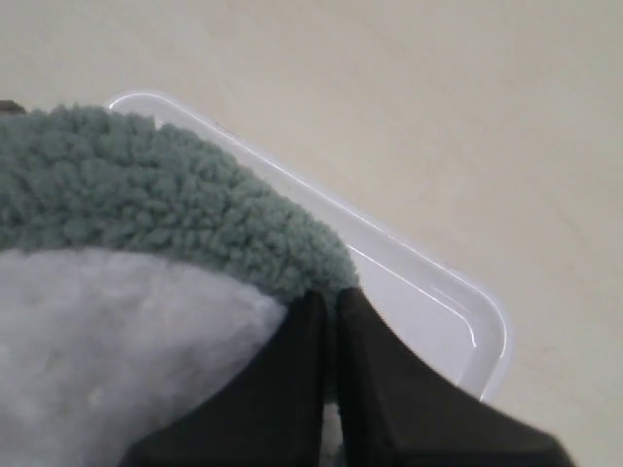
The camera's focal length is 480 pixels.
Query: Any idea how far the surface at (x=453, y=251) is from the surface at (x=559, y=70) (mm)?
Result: It comes to 137 mm.
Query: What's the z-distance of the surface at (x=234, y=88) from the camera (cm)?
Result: Roughly 28.8 cm.
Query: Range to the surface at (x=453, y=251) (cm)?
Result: Maybe 26.9 cm.
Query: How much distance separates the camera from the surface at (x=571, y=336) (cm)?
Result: The depth is 26.0 cm.
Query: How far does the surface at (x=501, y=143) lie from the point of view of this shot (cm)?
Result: Looks like 28.7 cm.
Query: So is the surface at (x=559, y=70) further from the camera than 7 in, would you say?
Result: Yes
